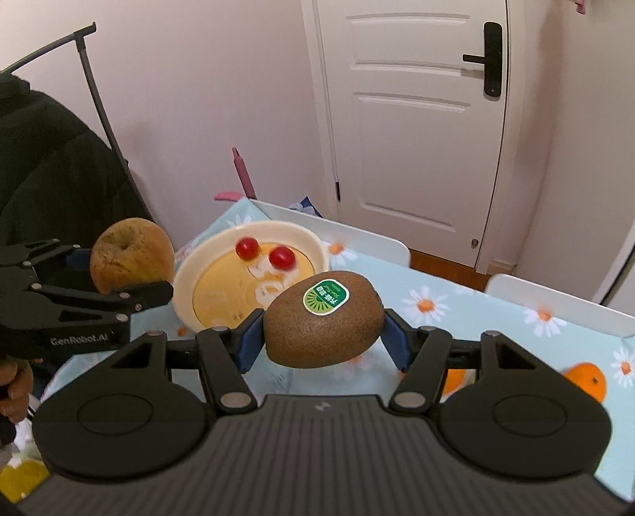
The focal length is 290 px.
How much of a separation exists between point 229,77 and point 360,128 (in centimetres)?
61.9

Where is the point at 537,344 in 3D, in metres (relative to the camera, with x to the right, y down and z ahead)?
(0.237, 0.110, 0.247)

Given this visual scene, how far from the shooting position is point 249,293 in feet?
1.178

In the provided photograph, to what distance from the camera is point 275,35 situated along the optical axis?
0.929 m

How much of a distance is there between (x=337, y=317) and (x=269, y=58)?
3.718 ft

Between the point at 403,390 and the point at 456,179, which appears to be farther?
the point at 456,179

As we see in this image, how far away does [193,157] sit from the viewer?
0.849 metres

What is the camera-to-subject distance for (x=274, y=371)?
0.278 metres

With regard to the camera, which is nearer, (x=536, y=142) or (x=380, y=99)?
(x=536, y=142)

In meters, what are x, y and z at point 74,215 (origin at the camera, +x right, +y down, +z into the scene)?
(-0.475, -0.055, 0.422)

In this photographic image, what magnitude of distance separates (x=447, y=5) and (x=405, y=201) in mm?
896

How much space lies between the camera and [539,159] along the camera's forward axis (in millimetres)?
847

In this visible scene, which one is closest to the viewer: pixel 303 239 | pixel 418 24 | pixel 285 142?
pixel 303 239

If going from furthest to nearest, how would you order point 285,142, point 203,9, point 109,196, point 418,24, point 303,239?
point 285,142 > point 418,24 > point 203,9 > point 109,196 > point 303,239

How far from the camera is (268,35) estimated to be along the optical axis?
0.905 meters

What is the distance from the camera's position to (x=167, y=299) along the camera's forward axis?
18.8cm

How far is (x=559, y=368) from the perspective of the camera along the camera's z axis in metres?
0.217

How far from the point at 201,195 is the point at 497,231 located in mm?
1192

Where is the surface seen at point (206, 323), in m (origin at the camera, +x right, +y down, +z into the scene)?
(-0.135, 0.095, 0.324)

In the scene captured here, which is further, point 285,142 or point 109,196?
point 285,142

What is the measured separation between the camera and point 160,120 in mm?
706

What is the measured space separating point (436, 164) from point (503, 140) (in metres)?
0.313
